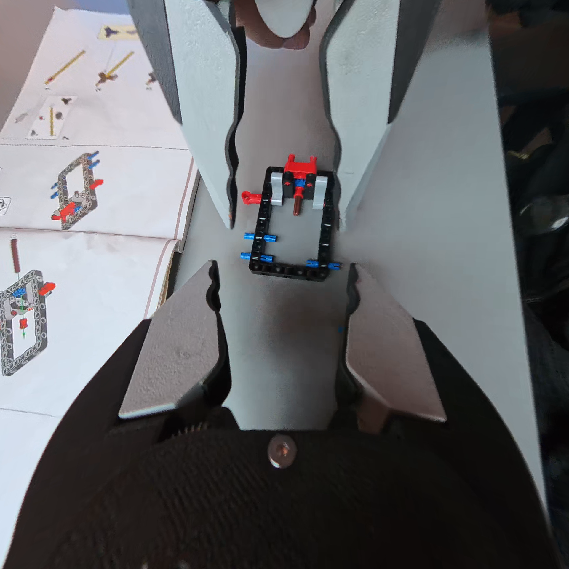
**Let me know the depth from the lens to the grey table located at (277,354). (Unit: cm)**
16.1 cm.

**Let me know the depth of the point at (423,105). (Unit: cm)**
21.5 cm.

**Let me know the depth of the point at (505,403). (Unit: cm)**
14.7 cm.

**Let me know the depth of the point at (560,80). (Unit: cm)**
25.9 cm.

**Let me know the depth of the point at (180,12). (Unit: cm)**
8.3 cm.

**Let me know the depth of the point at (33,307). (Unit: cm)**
16.9 cm.

